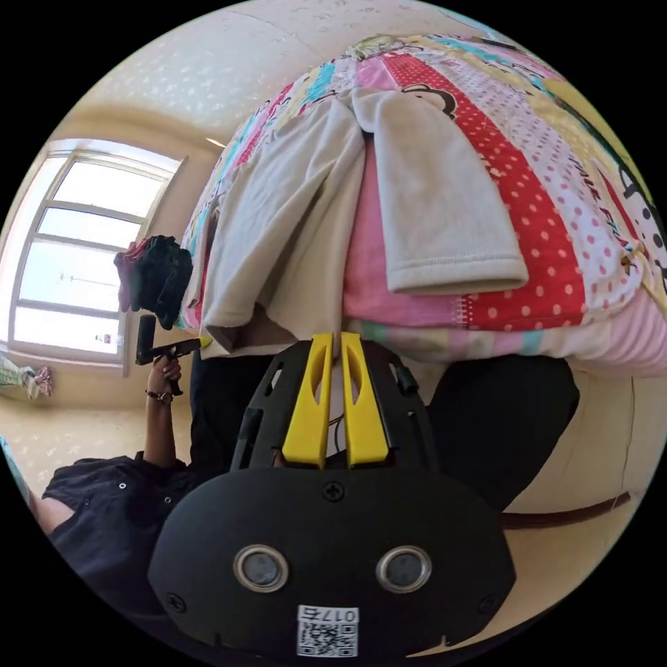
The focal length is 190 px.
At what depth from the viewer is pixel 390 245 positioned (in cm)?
14.2

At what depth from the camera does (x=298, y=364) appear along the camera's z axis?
0.095 meters

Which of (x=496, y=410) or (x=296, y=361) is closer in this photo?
(x=296, y=361)

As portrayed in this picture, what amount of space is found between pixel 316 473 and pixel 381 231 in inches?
7.62

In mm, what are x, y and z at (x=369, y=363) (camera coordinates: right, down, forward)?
(18, 15, 95)

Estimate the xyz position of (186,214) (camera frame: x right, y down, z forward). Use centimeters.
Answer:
(-118.3, -97.2, 114.0)

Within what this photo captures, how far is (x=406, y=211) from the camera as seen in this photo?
0.439ft

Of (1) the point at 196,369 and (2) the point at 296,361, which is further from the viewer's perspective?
(1) the point at 196,369

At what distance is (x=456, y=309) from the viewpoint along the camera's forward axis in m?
0.138

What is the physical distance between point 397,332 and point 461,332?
57 mm

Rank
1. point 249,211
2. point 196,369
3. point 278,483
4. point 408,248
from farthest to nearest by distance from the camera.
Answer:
point 196,369
point 249,211
point 408,248
point 278,483

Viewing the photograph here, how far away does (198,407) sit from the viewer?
1.276ft

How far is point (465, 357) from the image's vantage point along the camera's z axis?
0.161 m

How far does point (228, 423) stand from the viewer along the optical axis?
1.184ft

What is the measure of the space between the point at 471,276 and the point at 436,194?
0.078 meters

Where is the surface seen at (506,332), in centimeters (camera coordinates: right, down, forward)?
(14.0, -0.3, 12.2)

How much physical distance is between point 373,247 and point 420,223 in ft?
0.179

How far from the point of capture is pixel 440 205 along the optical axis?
12.4 centimetres

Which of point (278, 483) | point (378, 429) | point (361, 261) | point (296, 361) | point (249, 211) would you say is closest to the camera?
point (278, 483)

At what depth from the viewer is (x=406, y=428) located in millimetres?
65

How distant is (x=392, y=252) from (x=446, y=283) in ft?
0.157

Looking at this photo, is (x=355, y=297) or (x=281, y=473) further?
(x=355, y=297)

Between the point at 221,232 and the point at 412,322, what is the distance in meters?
0.503
